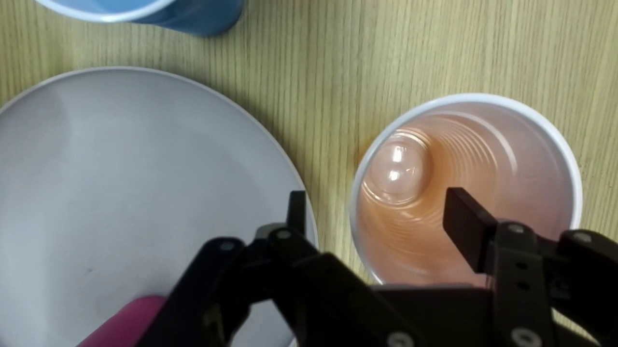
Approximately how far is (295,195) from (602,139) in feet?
0.788

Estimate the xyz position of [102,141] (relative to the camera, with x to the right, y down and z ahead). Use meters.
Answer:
(-0.150, -0.022, 0.253)

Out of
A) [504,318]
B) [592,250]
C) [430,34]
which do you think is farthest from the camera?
[430,34]

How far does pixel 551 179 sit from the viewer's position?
0.536ft

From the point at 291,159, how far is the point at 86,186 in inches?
5.93

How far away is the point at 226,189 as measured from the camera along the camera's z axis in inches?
10.15

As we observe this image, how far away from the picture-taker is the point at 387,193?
25.9 centimetres

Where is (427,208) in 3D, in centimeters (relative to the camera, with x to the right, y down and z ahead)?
(8.1, 2.5, 24.8)

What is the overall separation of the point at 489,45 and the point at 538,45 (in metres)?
0.034

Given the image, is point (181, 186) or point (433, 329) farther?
point (181, 186)

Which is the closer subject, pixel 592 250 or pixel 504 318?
pixel 504 318

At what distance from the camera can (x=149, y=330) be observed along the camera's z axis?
83 mm

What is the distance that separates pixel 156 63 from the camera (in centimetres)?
24.7

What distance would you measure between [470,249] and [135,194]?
0.740 feet

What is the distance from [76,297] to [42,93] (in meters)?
0.153

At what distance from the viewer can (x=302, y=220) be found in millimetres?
136

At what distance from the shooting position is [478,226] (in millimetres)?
135

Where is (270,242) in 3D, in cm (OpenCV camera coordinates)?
(-1.4, 2.3, 11.9)

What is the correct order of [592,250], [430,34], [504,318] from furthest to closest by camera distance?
[430,34] → [592,250] → [504,318]

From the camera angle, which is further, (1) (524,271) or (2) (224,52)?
(2) (224,52)

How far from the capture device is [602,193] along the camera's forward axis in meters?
0.260

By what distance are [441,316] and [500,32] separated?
0.227 meters

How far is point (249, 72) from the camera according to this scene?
248mm
